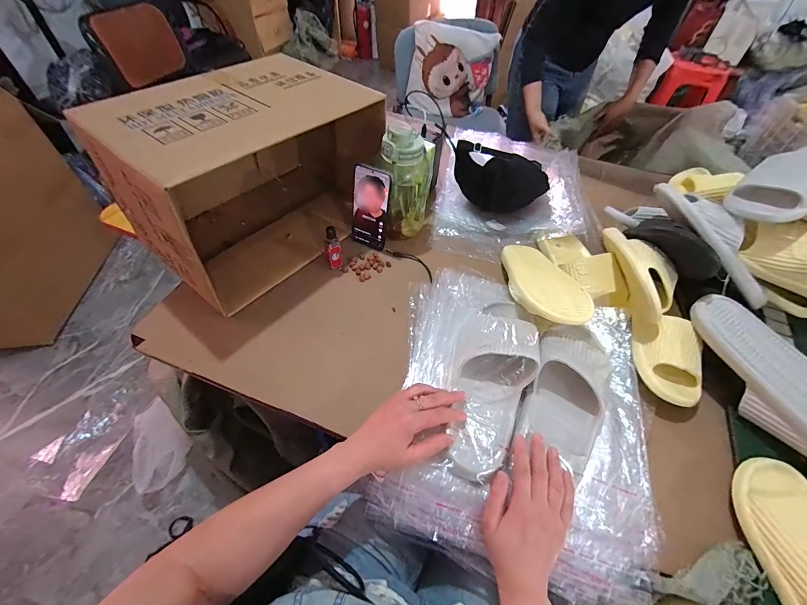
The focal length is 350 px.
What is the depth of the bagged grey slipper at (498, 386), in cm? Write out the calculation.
Edge pixels: (512, 317), (458, 475)
Actual size across the view ≈ 24.1 cm
Apparent size = sqrt((512 - 458)^2 + (475 - 317)^2) = 167 px
Distance = focal length * actual size / apparent size = 350 * 24.1 / 167 = 50.5 cm
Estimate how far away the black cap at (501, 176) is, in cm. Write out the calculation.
Edge pixels: (454, 161), (549, 188)
Actual size across the view ≈ 20.8 cm
Apparent size = sqrt((549 - 454)^2 + (188 - 161)^2) = 99 px
Distance = focal length * actual size / apparent size = 350 * 20.8 / 99 = 73.5 cm
